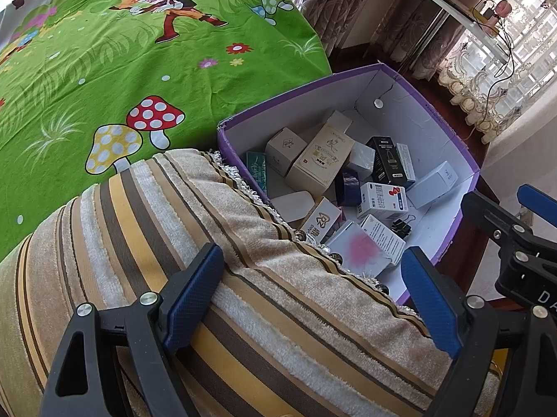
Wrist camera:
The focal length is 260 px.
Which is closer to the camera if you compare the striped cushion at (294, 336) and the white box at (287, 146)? The striped cushion.
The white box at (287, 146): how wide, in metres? 0.041 metres.
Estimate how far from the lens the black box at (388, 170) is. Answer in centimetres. 37.7 centimetres.
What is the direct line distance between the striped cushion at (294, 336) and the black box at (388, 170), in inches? 12.9 inches.
